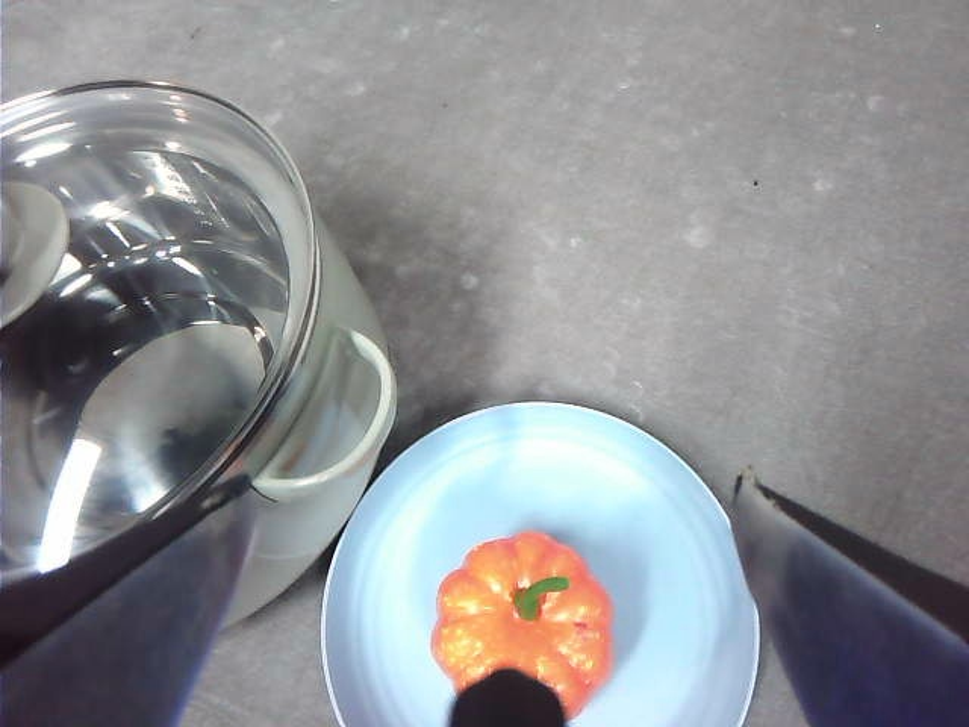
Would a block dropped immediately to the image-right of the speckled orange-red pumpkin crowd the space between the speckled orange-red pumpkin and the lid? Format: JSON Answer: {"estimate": "no"}
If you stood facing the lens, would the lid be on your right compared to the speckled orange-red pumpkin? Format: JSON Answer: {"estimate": "yes"}
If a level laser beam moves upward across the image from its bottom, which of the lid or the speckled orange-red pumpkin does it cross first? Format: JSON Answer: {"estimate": "the speckled orange-red pumpkin"}
